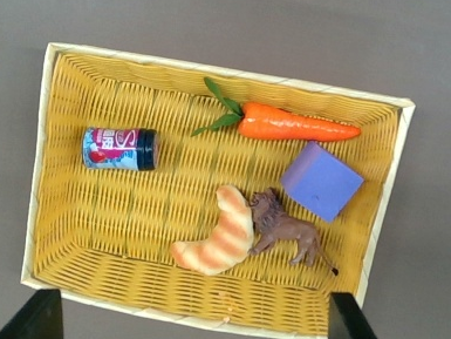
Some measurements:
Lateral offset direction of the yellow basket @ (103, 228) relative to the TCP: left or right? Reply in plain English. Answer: The yellow basket @ (103, 228)? left.
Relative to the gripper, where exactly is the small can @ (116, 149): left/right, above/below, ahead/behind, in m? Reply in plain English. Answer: 0.111 m to the left, 0.007 m up and 0.338 m forward in the gripper frame.
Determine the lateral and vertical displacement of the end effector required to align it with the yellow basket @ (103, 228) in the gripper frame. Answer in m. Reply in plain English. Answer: The alignment correction needed for the yellow basket @ (103, 228) in the tool frame is 0.142 m to the left and 0.099 m down.
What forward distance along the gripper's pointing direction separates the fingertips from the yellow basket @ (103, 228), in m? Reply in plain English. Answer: Still 0.389 m.
